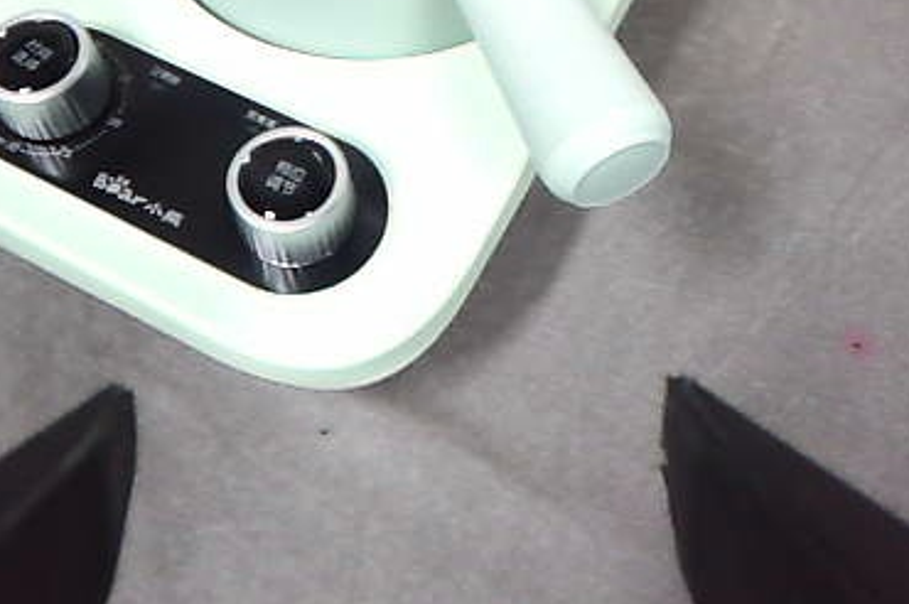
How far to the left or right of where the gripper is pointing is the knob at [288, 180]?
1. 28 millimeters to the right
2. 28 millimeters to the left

2

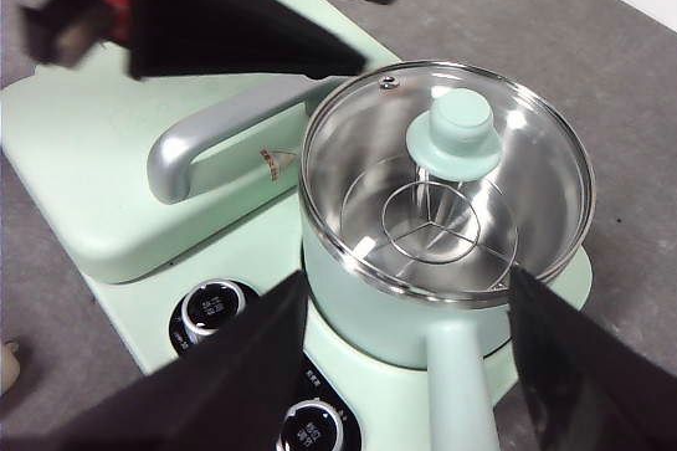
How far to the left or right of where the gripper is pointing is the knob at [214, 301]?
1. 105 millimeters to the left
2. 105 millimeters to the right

1

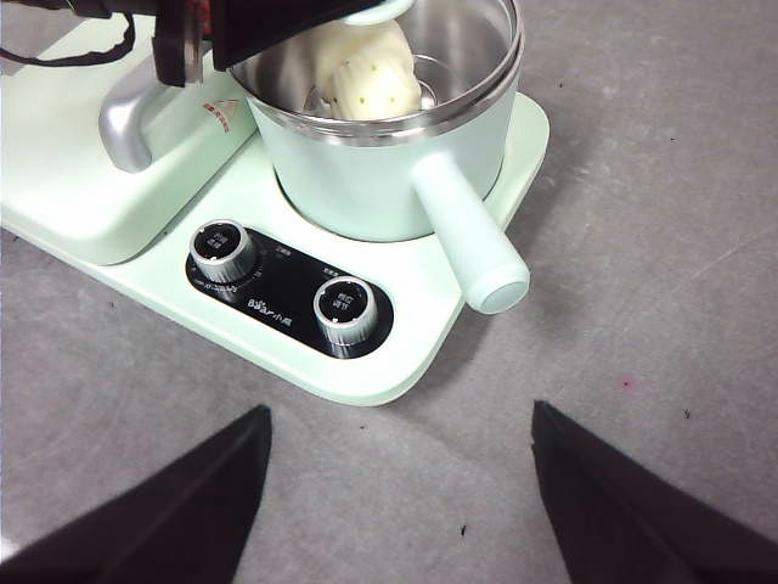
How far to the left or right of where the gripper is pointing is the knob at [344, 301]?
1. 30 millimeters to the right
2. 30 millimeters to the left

2

